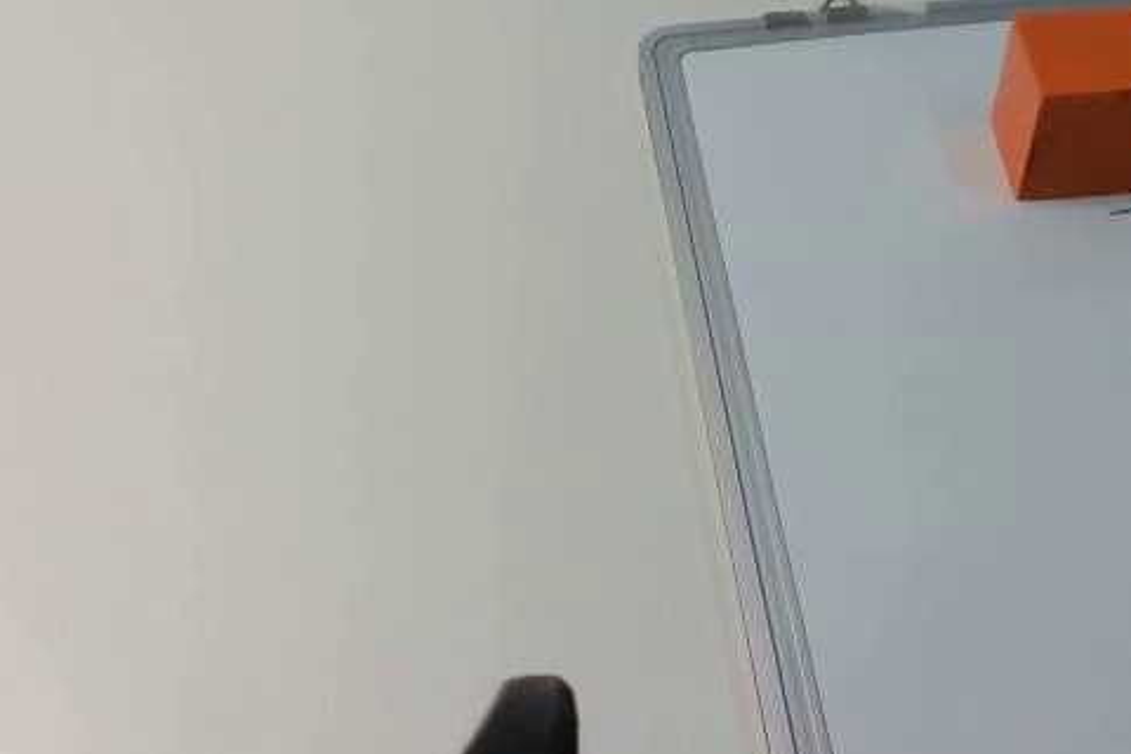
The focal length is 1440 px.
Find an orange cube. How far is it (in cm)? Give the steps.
Position in the image: (1087, 95)
Edge pixels: (1079, 10), (1092, 193)
Span in the image = √((1092 - 1079)² + (193 - 10)²) = 183 px
True span ≈ 6.7 cm
Distance from the camera = focal length × true span / span in the image = 1440 × 6.7 / 183 = 52.7 cm
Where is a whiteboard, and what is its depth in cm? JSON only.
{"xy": [1075, 437], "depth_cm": 47.4}
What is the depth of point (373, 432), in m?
0.486
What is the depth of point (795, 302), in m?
0.518
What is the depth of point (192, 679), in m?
0.425
